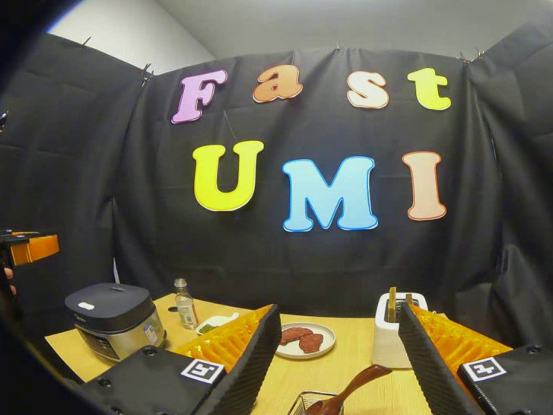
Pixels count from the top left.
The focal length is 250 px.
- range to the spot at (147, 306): 53.9 cm
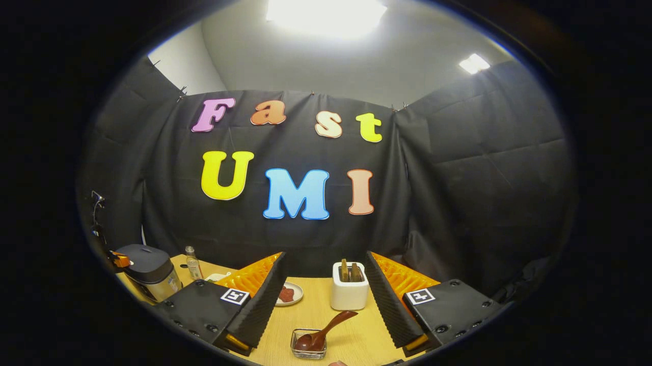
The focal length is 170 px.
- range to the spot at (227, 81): 221.0 cm
